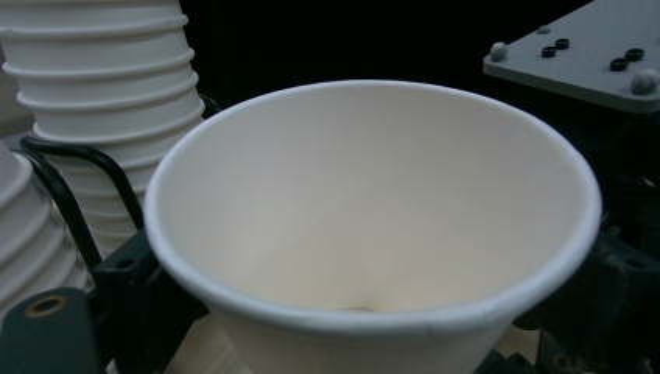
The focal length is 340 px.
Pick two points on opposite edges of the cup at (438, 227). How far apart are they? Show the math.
True size ≈ 7.7 cm
Edges: (147, 227), (598, 227)
Size in pixels = 598 − 147 = 451 px
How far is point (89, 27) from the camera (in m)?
0.140
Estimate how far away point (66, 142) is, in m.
0.159
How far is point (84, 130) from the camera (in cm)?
15.8
